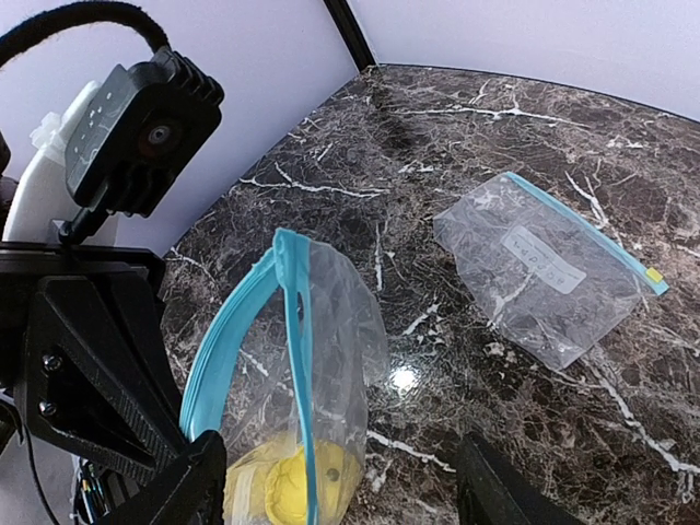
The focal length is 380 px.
Q1. Tell me which way, left or right, the TCP should go for the blue zipper strip at <614, 248>.
A1. right

Q2. Advance the TCP 10 inches along its approach direction: would it remain short of the blue zipper strip at <614, 248>?
A2. nope

